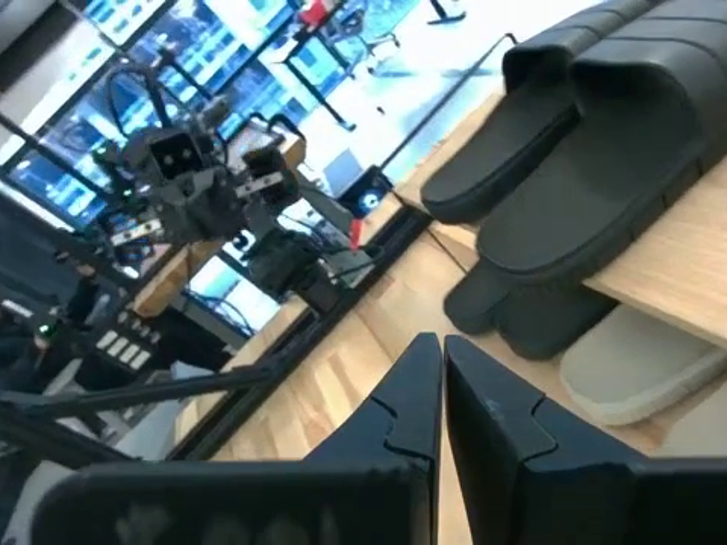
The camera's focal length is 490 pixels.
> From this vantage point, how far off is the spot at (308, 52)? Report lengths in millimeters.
About 4220 millimeters.
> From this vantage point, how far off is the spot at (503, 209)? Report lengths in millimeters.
About 309 millimeters.
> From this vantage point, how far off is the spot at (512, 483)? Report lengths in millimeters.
About 64 millimeters.
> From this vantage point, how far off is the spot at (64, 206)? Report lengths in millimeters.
About 3771 millimeters.
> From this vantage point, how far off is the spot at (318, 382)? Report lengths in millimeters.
About 674 millimeters.
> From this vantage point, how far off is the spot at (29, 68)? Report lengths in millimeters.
About 3934 millimeters.
